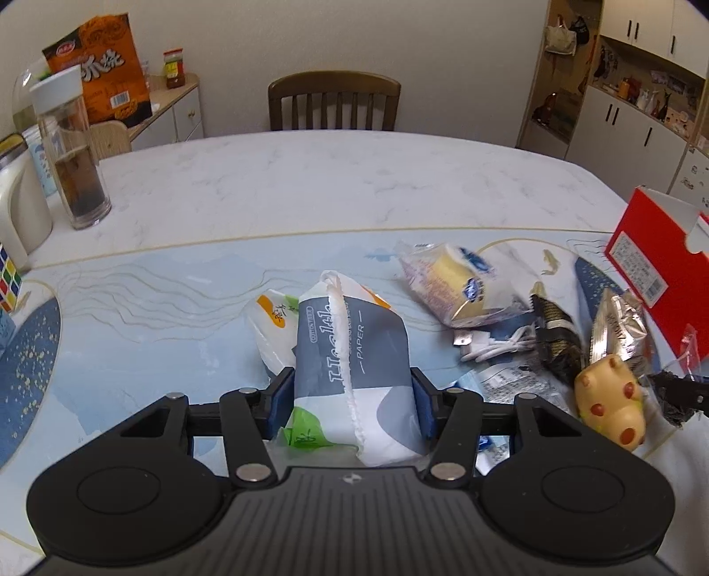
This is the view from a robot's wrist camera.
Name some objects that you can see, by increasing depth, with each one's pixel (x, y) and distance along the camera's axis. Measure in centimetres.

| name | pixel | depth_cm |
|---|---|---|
| yellow toy with spots | [609, 398] | 16.3 |
| black snack wrapper | [559, 348] | 19.2 |
| silver foil wrapper | [619, 328] | 20.7 |
| white charger cable | [479, 346] | 22.6 |
| brown wooden chair | [110, 138] | 44.7 |
| brown wooden chair | [323, 83] | 91.6 |

